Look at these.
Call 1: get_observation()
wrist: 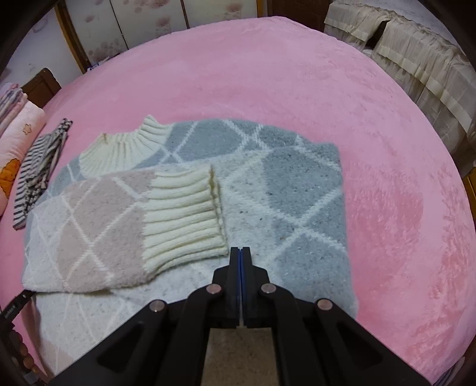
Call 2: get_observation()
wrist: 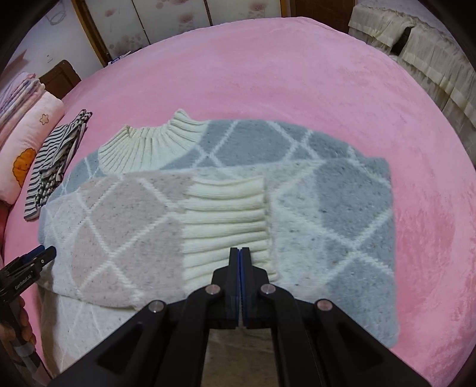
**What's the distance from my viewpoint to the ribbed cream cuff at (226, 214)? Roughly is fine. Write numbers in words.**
Thirteen centimetres

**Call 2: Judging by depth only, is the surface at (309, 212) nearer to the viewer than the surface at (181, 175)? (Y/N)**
Y

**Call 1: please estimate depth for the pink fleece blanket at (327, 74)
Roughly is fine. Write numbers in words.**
Twenty-four centimetres

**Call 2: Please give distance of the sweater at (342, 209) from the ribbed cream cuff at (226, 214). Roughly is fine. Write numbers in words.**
Nine centimetres

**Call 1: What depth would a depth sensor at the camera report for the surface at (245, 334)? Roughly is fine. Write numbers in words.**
Eleven centimetres

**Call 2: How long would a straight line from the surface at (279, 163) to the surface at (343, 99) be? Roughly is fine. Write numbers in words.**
Fifteen centimetres

